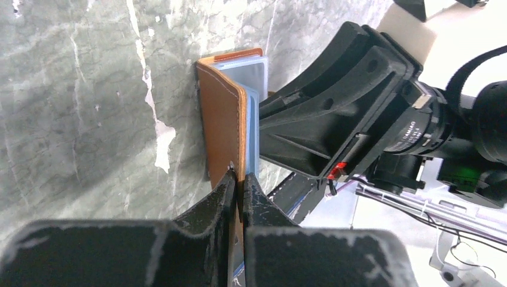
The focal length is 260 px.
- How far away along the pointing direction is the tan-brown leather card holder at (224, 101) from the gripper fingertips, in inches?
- 1.0 in
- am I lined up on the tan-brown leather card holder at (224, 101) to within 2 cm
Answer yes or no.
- no
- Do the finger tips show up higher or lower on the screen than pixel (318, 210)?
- higher
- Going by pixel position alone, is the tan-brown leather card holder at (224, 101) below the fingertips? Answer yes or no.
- no
